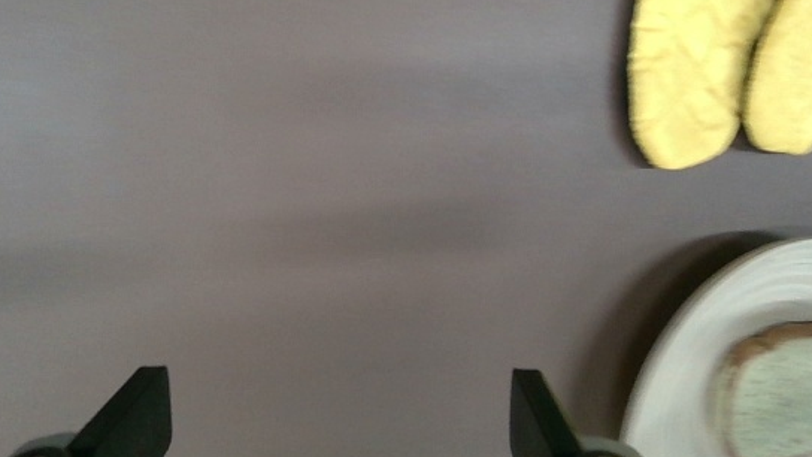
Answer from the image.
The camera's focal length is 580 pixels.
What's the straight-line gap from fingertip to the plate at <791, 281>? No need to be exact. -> approx. 0.44 m
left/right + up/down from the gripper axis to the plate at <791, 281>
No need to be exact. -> 0.34 m right, 0.04 m down
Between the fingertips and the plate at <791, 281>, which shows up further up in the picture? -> the plate at <791, 281>
